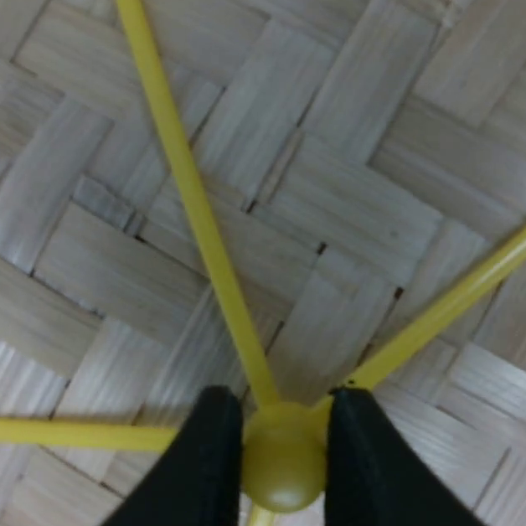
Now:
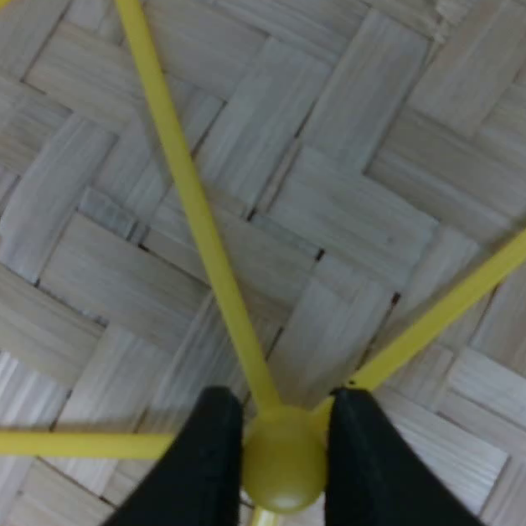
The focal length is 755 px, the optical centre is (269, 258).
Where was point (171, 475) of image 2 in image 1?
on the gripper
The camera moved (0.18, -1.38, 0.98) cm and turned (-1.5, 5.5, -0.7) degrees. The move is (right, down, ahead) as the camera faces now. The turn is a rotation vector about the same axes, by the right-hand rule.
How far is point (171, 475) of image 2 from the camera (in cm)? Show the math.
Match in image 1: it moves with the camera, so can't triangulate
Depth ≈ 8.8 cm
